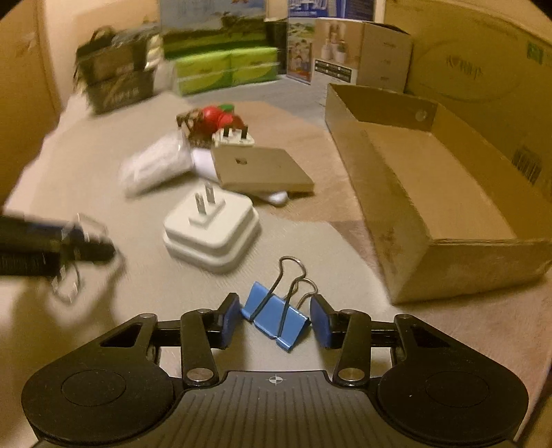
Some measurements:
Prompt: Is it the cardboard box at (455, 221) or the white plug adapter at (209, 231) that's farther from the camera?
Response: the cardboard box

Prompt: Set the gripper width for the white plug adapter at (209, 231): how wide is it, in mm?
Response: 67 mm

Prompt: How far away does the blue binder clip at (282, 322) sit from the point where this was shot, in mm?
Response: 149 mm

